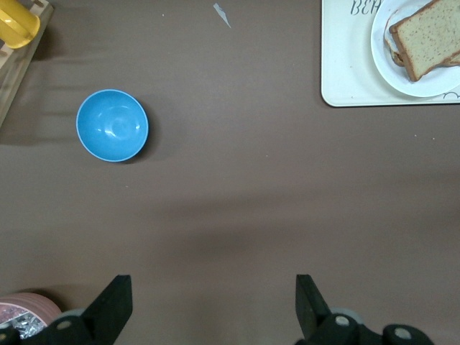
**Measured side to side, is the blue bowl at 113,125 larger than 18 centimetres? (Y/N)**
N

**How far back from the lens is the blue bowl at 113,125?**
55.7 centimetres or so.

